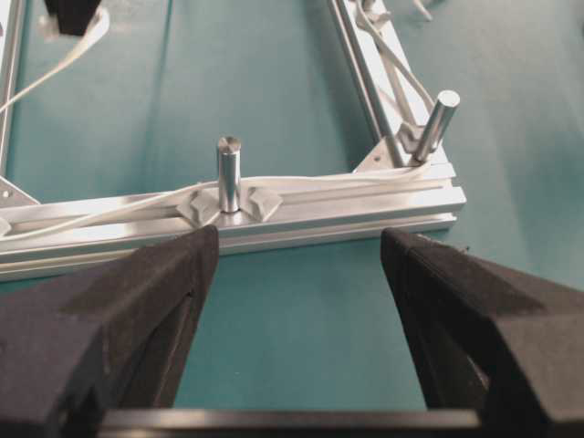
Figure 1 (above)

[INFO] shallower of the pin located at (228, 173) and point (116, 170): The pin located at (228, 173)
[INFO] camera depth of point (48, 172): 37.3 centimeters
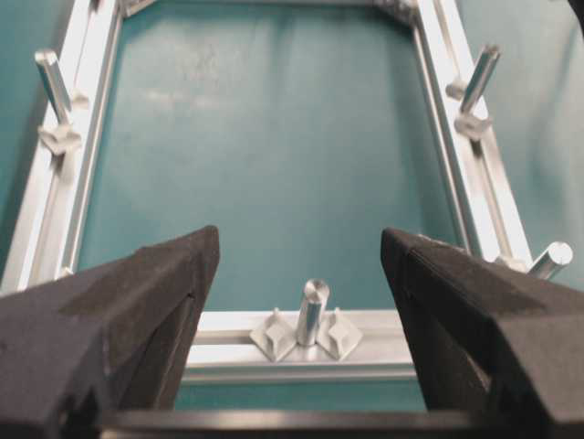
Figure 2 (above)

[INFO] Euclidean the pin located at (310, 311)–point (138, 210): 16.5 centimeters
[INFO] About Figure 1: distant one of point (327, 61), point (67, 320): Point (327, 61)
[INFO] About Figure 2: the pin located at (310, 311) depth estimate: 27.2 centimeters
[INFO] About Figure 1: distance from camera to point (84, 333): 9.3 centimeters
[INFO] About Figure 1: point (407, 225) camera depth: 35.3 centimeters
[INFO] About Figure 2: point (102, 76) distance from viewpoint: 43.0 centimeters
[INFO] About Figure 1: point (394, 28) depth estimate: 47.4 centimeters
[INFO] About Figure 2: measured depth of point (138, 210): 38.6 centimeters
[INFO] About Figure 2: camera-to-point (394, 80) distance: 47.1 centimeters
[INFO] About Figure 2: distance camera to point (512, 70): 48.2 centimeters
